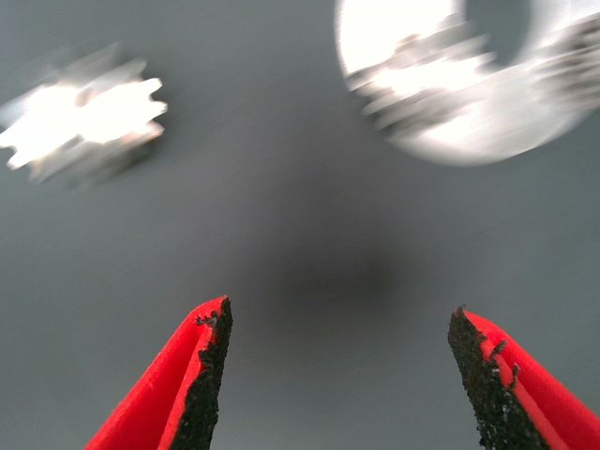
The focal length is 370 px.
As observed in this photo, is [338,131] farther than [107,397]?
No

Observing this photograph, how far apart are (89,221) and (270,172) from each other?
9.4 centimetres

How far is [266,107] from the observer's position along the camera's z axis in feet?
0.58

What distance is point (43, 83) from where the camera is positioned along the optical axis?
160 millimetres

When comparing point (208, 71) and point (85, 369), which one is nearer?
point (208, 71)

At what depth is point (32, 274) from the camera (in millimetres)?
185

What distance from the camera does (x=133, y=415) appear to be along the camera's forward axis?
0.06 meters

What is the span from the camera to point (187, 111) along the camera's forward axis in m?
0.17

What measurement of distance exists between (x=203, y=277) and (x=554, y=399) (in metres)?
0.16

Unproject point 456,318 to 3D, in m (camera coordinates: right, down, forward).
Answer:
(0.039, 0.023, 0.095)

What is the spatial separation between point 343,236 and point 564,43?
14.1cm

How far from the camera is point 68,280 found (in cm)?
18.8

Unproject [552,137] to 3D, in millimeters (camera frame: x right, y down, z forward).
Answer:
(128, -48, 187)

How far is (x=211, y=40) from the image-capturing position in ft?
0.54

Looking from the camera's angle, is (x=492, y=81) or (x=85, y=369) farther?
(x=85, y=369)

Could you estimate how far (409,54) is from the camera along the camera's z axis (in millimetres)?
169
